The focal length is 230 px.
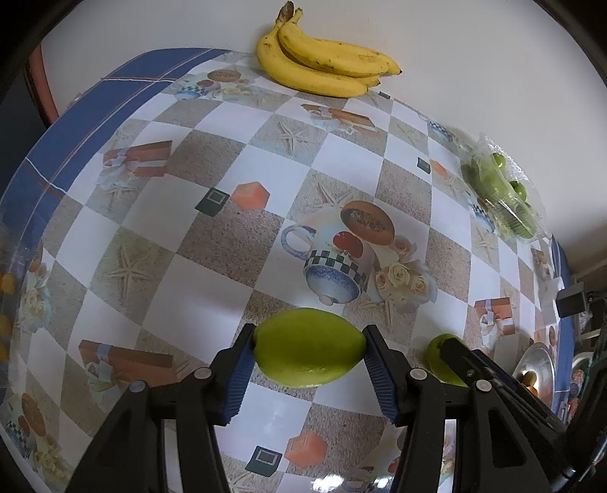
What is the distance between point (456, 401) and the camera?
61mm

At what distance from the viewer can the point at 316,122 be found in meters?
0.224

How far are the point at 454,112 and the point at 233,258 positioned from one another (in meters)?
0.417

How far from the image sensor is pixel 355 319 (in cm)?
16.7

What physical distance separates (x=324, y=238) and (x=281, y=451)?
0.536 ft

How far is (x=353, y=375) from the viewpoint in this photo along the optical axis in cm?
15.3

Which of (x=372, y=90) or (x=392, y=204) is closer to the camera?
(x=392, y=204)

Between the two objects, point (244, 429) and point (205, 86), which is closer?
point (244, 429)

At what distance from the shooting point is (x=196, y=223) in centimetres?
16.2

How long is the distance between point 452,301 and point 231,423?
0.215 metres

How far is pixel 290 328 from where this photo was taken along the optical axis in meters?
0.094

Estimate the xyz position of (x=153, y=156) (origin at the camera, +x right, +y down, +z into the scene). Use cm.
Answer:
(-15.0, -10.7, 17.1)

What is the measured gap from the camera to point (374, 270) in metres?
0.183

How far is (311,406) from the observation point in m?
0.140

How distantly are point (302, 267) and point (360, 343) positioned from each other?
82 mm

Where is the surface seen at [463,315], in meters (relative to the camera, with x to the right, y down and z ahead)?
(0.155, 0.048, 0.190)

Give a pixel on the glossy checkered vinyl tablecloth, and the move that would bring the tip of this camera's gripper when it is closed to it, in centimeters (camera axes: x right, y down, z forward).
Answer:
(266, 159), offset (-3.7, -13.2, 6.3)

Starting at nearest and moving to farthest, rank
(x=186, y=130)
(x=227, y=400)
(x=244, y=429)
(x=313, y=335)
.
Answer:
(x=227, y=400)
(x=313, y=335)
(x=244, y=429)
(x=186, y=130)
